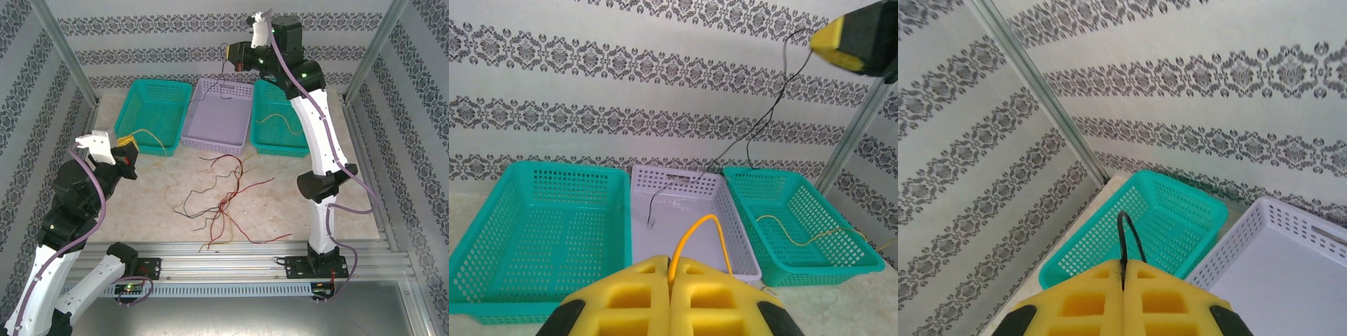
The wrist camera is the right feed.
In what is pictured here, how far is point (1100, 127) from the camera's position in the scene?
711 mm

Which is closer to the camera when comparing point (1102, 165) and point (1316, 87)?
point (1316, 87)

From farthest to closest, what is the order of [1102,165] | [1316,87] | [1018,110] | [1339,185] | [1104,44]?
[1102,165], [1018,110], [1104,44], [1339,185], [1316,87]

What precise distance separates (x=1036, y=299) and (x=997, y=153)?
27.04 inches

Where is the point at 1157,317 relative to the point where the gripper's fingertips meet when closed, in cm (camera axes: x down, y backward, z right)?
(-0.3, 3.4, 0.7)

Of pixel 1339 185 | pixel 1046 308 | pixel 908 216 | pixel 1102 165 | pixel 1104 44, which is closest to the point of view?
pixel 1046 308

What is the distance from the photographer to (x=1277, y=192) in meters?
0.494

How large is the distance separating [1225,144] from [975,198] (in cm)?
58.2

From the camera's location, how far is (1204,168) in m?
0.572

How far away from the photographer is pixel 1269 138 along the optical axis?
1.370 feet

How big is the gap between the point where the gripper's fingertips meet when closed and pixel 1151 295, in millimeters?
23

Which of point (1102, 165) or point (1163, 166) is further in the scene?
point (1102, 165)

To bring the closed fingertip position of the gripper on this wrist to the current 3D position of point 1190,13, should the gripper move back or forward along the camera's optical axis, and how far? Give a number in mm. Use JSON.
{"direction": "forward", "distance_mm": 255}

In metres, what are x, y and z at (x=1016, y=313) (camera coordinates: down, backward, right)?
(0.032, -0.060, -0.023)

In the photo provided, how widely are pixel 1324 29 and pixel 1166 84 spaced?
23.0 centimetres

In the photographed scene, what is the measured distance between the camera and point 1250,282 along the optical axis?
0.497 meters

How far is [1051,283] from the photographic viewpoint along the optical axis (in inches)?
22.80

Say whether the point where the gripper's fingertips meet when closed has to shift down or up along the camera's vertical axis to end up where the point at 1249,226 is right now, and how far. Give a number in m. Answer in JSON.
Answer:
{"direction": "down", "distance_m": 0.070}

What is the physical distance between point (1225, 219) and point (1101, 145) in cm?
41.6

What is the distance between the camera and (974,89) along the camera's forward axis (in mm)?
618

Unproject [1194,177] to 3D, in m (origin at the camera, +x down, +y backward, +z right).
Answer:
(0.016, -0.623, 0.162)

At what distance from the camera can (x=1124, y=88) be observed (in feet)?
1.773

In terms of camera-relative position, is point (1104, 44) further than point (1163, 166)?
No

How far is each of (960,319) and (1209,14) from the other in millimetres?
857

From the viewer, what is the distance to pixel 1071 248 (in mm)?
620

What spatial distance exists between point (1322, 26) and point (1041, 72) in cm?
58.1

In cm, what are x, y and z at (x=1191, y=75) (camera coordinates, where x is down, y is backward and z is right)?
(-14.6, -42.1, 10.6)
